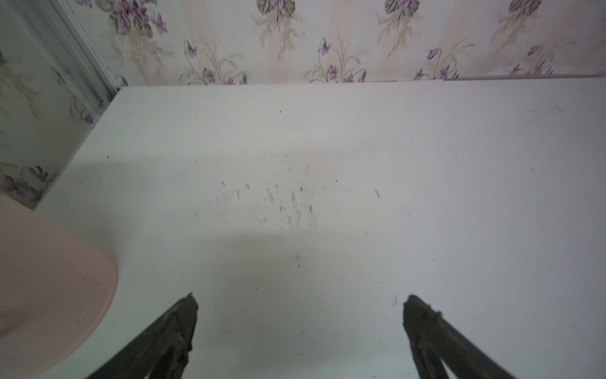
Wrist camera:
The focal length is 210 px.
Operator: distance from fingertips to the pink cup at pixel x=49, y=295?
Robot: 6.1 in.
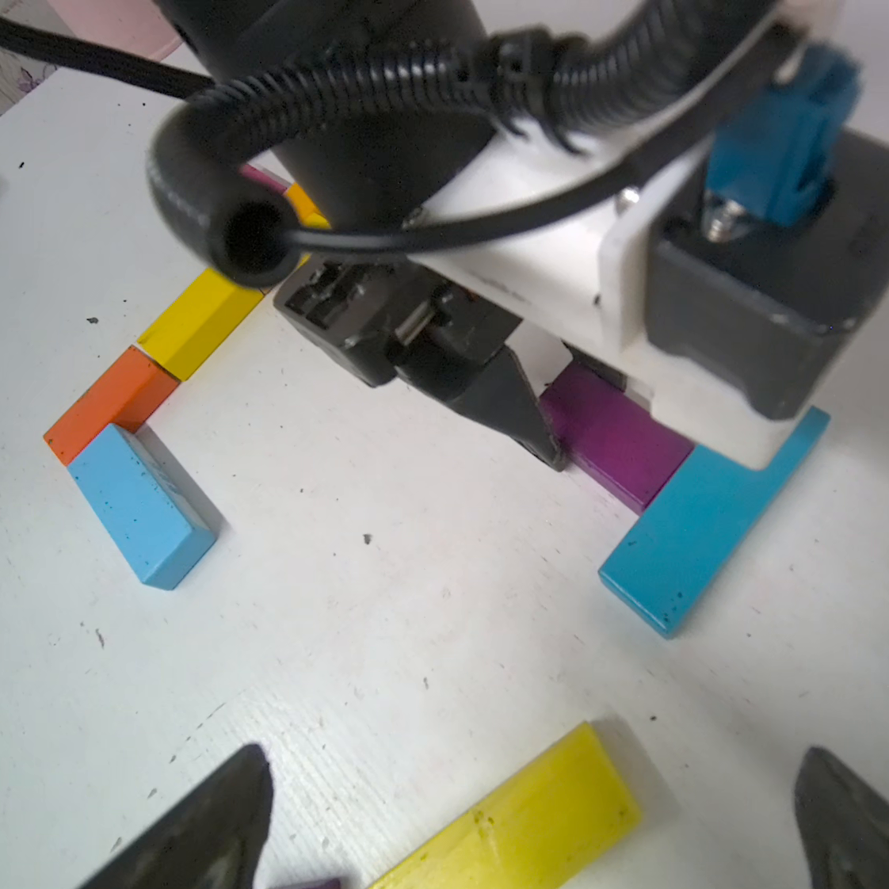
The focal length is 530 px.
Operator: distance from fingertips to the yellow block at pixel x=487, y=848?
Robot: 3.1 in.
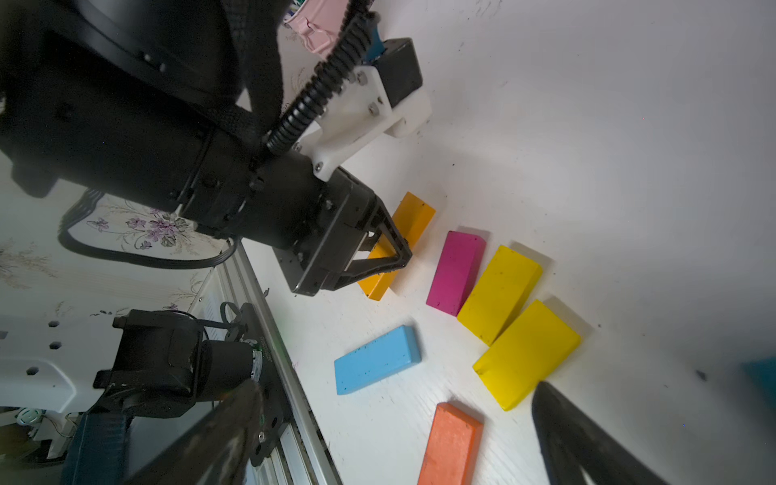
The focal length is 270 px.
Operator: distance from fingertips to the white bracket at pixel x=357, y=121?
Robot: 5.5 in.
